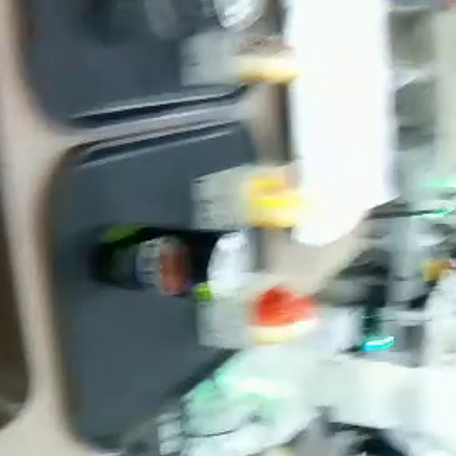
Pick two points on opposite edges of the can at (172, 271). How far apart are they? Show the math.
Actual span ≈ 4.9 cm
Edges: (171, 295), (174, 229)
Span in pixels = sqrt((174 - 171)^2 + (295 - 229)^2) = 66 px
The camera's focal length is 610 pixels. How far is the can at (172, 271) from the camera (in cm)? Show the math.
Distance from the camera = focal length * actual span / span in pixels = 610 * 4.9 / 66 = 45.3 cm
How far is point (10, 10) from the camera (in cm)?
37.0
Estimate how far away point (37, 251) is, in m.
0.432
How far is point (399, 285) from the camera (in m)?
2.715
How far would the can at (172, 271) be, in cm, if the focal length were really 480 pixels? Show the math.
Distance from the camera = focal length * actual span / span in pixels = 480 * 4.9 / 66 = 35.6 cm
